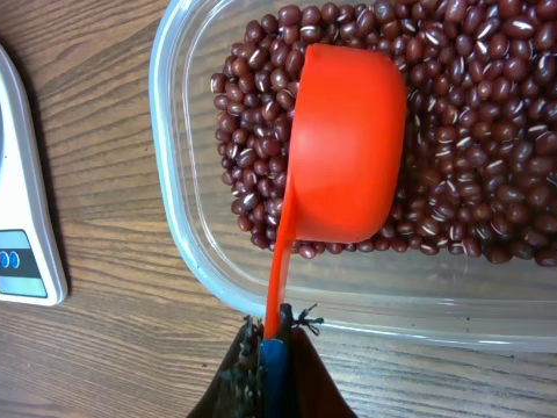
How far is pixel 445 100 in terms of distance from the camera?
12.2 cm

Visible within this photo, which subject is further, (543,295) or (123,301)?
(123,301)

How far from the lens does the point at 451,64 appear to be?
0.388 feet

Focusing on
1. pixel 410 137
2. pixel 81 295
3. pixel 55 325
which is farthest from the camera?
pixel 55 325

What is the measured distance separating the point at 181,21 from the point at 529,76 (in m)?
0.11

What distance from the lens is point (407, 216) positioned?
0.453 ft

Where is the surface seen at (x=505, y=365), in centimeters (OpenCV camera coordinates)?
(9.7, 6.7, 15.9)

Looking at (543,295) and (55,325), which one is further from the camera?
(55,325)

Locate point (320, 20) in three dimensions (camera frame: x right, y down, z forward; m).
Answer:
(0.014, -0.064, 0.127)

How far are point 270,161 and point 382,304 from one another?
9.2cm

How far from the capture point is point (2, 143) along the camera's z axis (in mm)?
261

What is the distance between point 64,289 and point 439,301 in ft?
0.86

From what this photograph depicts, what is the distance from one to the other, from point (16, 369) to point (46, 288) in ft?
0.45

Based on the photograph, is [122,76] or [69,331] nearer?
[122,76]

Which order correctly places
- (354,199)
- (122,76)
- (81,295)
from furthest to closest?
(81,295)
(122,76)
(354,199)

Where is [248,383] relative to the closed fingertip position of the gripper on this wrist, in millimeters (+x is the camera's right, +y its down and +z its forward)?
(-6, -5, -31)

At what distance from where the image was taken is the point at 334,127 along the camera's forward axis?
10.1 centimetres

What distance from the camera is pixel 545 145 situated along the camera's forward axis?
0.11 m

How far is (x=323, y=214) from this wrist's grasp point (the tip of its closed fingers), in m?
0.04

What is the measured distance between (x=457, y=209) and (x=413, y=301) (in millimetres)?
61

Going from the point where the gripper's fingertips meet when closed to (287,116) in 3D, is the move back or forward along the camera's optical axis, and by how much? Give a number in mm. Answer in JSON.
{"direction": "forward", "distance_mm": 39}

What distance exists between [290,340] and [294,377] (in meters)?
0.01

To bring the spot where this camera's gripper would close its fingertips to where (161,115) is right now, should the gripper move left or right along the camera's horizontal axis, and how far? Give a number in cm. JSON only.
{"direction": "left", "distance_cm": 4.1}

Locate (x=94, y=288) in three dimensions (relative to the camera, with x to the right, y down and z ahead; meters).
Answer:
(-0.135, 0.058, 0.279)

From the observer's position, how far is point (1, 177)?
0.27m

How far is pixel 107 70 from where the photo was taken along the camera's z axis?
239mm

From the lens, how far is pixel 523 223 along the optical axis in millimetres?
117
